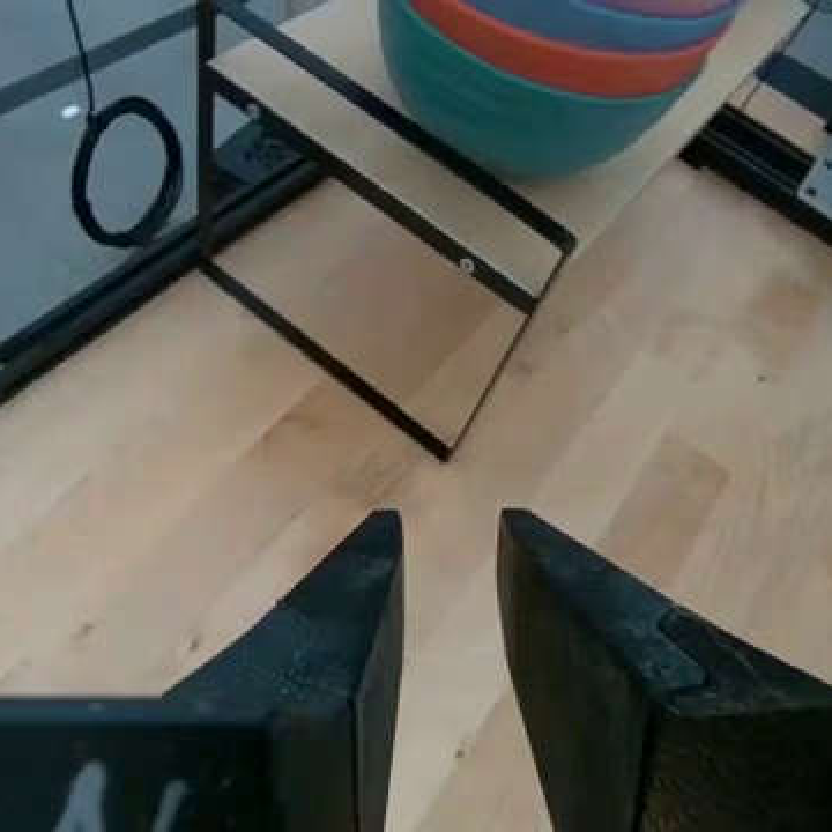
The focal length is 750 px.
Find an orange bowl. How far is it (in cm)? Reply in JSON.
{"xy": [581, 70], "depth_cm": 27.6}
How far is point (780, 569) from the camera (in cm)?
45.9
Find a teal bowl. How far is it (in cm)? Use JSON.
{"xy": [535, 130], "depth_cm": 30.5}
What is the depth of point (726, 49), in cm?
48.5
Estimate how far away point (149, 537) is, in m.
0.384
